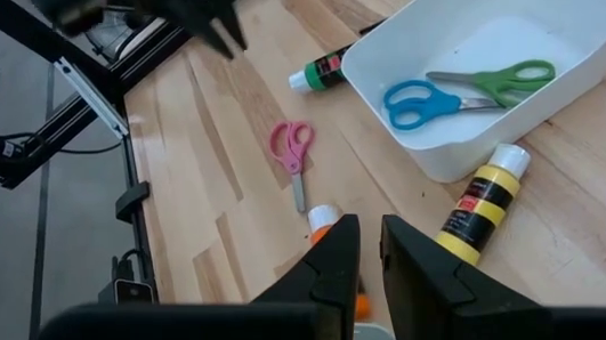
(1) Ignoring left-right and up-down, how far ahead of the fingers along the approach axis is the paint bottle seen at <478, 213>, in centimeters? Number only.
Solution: 14.7
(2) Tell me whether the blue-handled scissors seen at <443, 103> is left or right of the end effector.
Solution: right
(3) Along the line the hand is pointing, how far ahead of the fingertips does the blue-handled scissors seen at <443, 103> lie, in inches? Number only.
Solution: 10.0
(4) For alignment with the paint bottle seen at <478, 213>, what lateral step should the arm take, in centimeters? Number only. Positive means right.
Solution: +9.4
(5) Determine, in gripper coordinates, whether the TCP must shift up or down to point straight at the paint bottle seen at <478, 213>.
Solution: down
